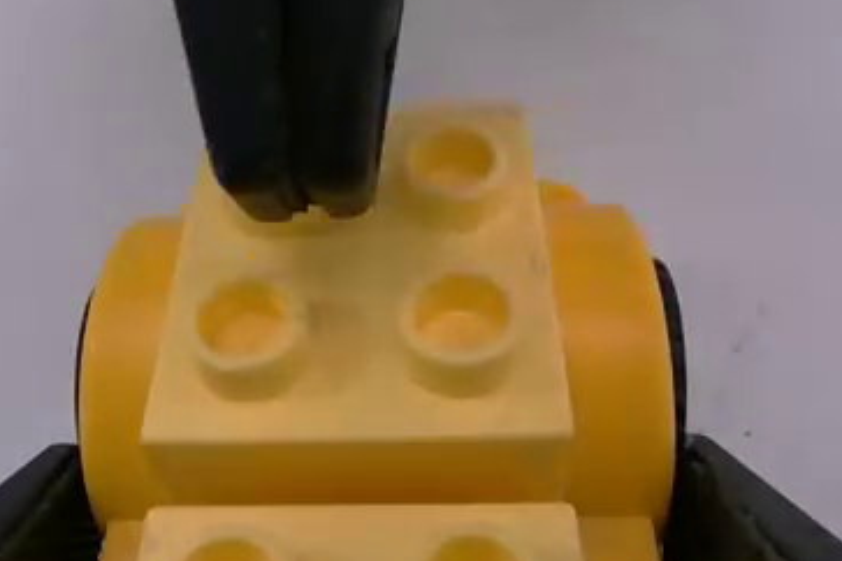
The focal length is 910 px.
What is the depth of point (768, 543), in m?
0.069
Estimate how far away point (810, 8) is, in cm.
16.0
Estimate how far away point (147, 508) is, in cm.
7.9
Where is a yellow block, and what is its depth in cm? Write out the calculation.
Position in the image: (369, 358)
Edge pixels: (170, 304), (553, 304)
Span in the image = 553 - 170 = 383 px
Real span ≈ 3.2 cm
Depth = focal length × real span / span in the image = 910 × 3.2 / 383 = 7.6 cm
